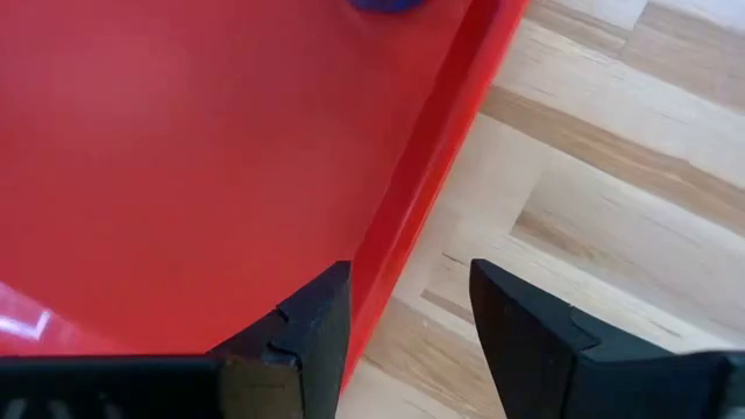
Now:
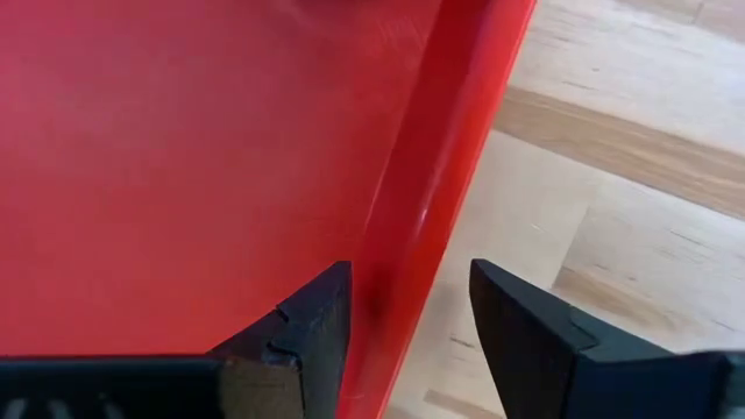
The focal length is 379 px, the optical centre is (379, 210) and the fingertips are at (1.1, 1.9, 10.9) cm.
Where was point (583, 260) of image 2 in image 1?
[538, 207]
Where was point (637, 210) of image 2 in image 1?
[576, 177]
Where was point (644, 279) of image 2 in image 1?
[578, 224]
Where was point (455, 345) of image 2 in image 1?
[445, 258]
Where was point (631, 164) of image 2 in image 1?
[574, 146]
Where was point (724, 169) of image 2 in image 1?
[636, 156]
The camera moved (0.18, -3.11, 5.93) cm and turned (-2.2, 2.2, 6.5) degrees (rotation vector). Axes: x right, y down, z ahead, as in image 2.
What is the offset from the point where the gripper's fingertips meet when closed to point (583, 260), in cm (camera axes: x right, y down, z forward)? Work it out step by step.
In image 1: (538, 207)
Lens distortion: small
Corrected for the turn = (538, 207) rotated by (2.2, -2.2, -6.5) degrees = (519, 176)
Parallax in y = 176 - 260 = -84 px
Pixels from centre = 176 - 210 = -34 px
Depth = (focal length × move down - pixels from centre × move ahead) / parallax = (379 × (-3.11) - (-34) × 5.93) / (-84) = (-1178.69 - (-201.62)) / (-84) = -977.07 / (-84) = 11.6 cm
Right of the camera = (x - centre x) × depth / focal length = (583 - 379) × 11.6 / 379 = 6.2 cm
Down from the camera = (y - centre y) × depth / focal length = (260 - 210) × 11.6 / 379 = 1.5 cm
From the fingertips = (right, down, depth) - fingertips = (6.2, 1.5, 11.6) - (1.1, 1.9, 10.9) = (5.1, -0.4, 0.7) cm
Between the fingers? no
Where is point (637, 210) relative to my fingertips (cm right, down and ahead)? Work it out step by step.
In image 1: (576, 177)
Lens distortion: small
Corrected for the turn = (576, 177) rotated by (2.2, -2.2, -6.5) degrees = (553, 142)
Parallax in x = 553 - 637 = -84 px
Pixels from centre = 553 - 379 = 174 px
Depth = (focal length × move right - pixels from centre × move ahead) / parallax = (379 × 0.18 - 174 × 5.93) / (-84) = (68.22 - 1031.82) / (-84) = -963.6 / (-84) = 11.5 cm
Right of the camera = (x - centre x) × depth / focal length = (637 - 379) × 11.5 / 379 = 7.8 cm
Down from the camera = (y - centre y) × depth / focal length = (210 - 210) × 11.5 / 379 = 0.0 cm
From the fingertips = (right, down, depth) - fingertips = (7.8, 0.0, 11.5) - (1.1, 1.9, 10.9) = (6.7, -1.9, 0.6) cm
Between the fingers? no
